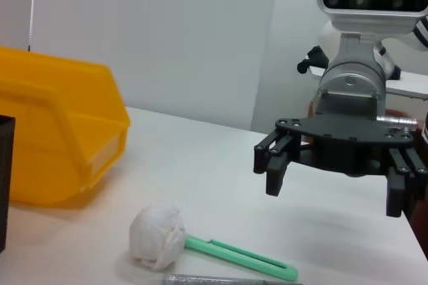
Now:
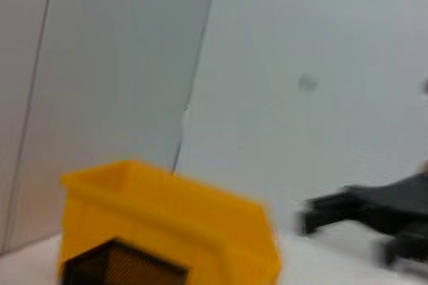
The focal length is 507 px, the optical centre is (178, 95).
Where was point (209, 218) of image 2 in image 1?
[54, 87]
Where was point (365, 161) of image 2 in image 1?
[214, 25]
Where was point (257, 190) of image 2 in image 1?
[116, 68]
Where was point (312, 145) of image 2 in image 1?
[164, 16]
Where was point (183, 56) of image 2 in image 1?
out of view
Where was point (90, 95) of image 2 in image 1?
out of view
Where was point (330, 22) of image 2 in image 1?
out of view
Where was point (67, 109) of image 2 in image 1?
out of view
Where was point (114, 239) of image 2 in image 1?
out of view
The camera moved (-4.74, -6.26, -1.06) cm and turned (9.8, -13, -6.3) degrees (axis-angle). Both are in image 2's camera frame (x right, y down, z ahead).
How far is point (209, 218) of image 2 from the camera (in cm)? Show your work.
In image 1: (54, 87)
Lens distortion: small
Without the rotation = (54, 87) rotated by (-9.8, 13, 6.3) degrees = (168, 166)
Parallax in y = 166 − 218 = -52 px
Pixels from centre = 166 − 95 = 71 px
Depth = (focal length × move down − pixels from centre × move ahead) ÷ parallax = (507 × (-6.26) − 71 × (-1.06)) ÷ (-52) = (-3173.82 − (-75.26)) ÷ (-52) = -3098.56 ÷ (-52) = 59.6 cm
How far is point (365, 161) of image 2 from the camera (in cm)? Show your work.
In image 1: (214, 25)
Lens distortion: small
Without the rotation = (214, 25) rotated by (-9.8, 13, 6.3) degrees = (336, 122)
Parallax in y = 122 − 161 = -39 px
Pixels from centre = 122 − 95 = 27 px
Depth = (focal length × move down − pixels from centre × move ahead) ÷ parallax = (507 × (-6.26) − 27 × (-1.06)) ÷ (-39) = (-3173.82 − (-28.62)) ÷ (-39) = -3145.2 ÷ (-39) = 80.6 cm
